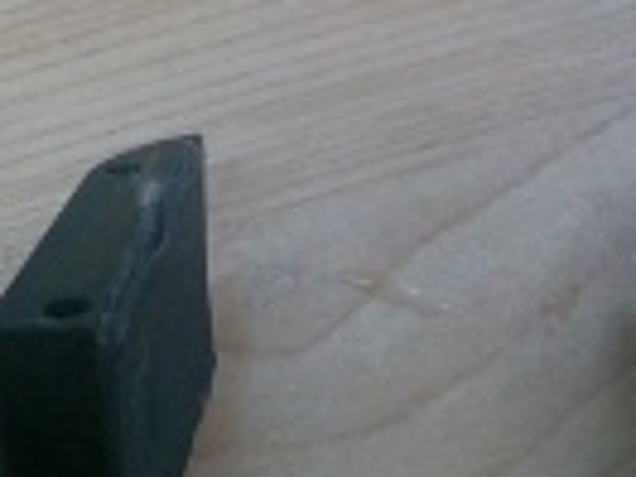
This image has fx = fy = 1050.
1. How far are the point at (31, 214) and the point at (146, 228) from each other, in cm? Round it. Tell me briefly.
Straight-line distance, the point at (31, 214) to the point at (146, 228): 4cm.
2. What's the z-distance of the point at (146, 228) from the camera, in cm? Round it. Use a full sentence.
The camera sees the point at (146, 228) at a depth of 8cm.
3. Given the point at (65, 339) and the point at (156, 36), return the one farther from the camera. Use a full sentence.
Looking at the point at (65, 339) and the point at (156, 36), the one further back is the point at (156, 36).
4. is the camera less than 6.2cm away from the point at (397, 161)
no
5. How far away does the point at (344, 16) sit from the point where this was shot, in cm? Round it. Use a full sentence.
Looking through the camera, the point at (344, 16) is about 13cm away.
6. distance from camera to the point at (31, 214), in cm? Round it. Use a full sentence.
The depth at the point at (31, 214) is 12cm.
7. Tell me the distance from the camera to the point at (228, 238). Give it in cm. Round it. Use a full sentence.
Relative to the camera, the point at (228, 238) sits at a depth of 12cm.
